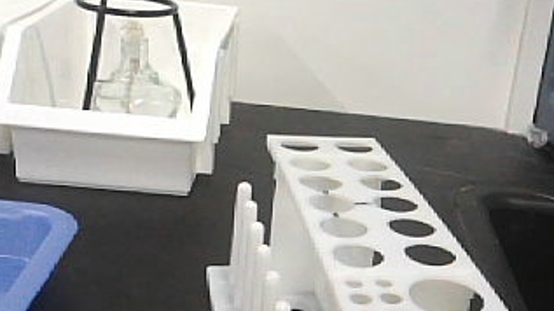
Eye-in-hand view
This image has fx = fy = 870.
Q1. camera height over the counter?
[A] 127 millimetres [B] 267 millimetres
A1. B

